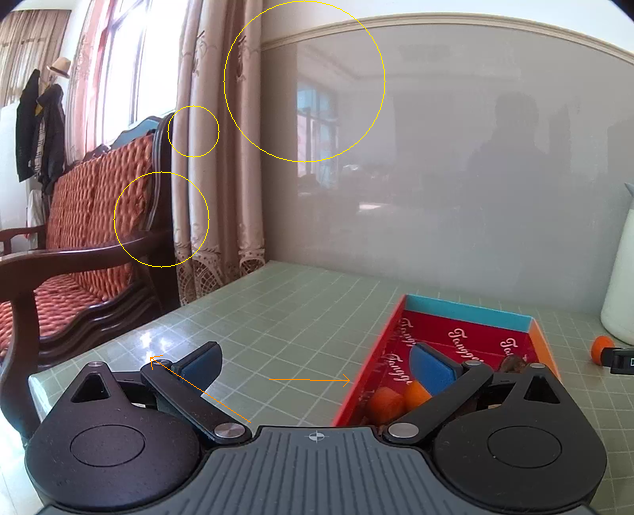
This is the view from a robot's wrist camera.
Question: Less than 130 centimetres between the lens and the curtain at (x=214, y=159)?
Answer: Yes

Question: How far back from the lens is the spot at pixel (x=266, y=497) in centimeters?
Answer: 4.1

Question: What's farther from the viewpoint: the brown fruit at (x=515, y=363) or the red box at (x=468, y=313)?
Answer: red box

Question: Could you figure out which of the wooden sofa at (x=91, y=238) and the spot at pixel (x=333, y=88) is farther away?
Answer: wooden sofa at (x=91, y=238)

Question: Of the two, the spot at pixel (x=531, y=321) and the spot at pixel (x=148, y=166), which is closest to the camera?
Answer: spot at pixel (x=531, y=321)

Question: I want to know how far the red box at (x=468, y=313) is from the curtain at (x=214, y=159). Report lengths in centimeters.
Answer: 55.1

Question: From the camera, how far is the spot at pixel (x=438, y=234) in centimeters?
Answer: 51.8

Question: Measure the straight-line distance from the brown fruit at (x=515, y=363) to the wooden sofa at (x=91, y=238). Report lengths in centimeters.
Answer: 119.7

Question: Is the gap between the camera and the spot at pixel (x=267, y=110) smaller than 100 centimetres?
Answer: Yes

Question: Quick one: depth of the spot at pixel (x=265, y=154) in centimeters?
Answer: 65.0

